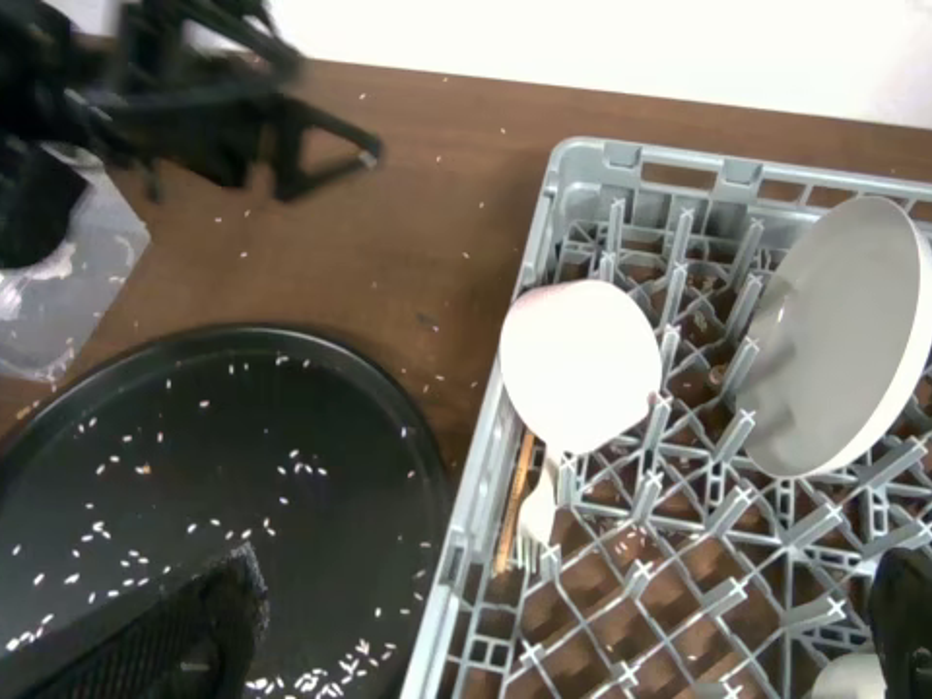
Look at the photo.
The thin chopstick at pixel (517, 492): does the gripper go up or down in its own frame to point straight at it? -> down
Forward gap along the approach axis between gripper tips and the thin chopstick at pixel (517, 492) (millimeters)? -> about 297 millimeters
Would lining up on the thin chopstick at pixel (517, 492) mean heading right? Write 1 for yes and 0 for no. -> 0
